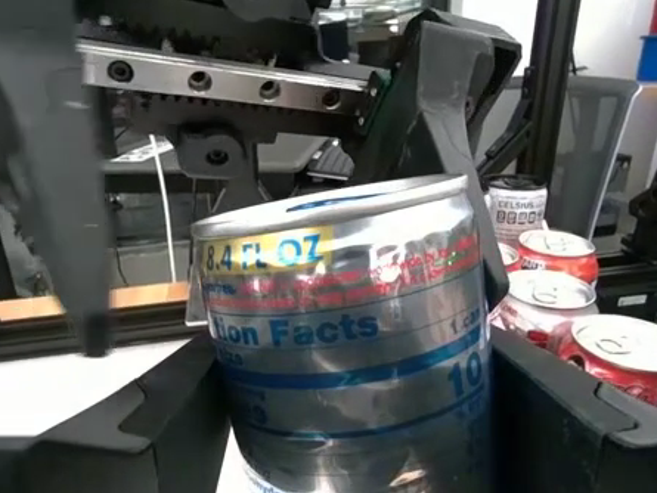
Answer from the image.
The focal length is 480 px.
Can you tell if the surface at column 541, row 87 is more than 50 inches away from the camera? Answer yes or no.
no
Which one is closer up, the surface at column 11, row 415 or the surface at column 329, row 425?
surface at column 329, row 425
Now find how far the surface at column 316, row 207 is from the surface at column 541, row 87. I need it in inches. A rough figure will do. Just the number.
23
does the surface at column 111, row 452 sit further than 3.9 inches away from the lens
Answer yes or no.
no
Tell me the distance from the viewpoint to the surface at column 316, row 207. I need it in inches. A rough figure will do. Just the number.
3
